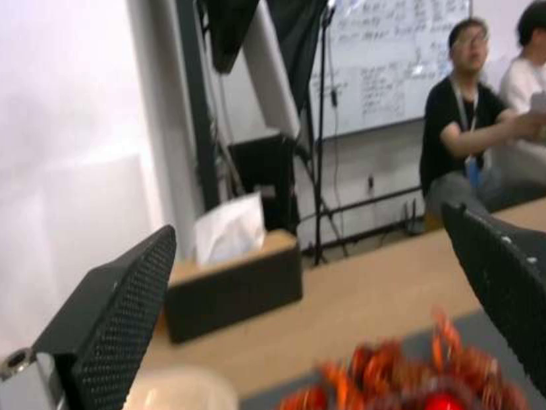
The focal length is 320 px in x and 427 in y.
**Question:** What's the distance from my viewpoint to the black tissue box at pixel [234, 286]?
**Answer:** Approx. 1.7 feet

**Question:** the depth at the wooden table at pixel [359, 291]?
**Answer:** Approx. 1.8 feet

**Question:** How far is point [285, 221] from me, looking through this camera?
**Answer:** Approx. 7.6 feet

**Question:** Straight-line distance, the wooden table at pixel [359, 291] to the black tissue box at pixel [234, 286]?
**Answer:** Approx. 0.7 feet

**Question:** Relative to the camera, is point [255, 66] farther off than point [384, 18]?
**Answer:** No

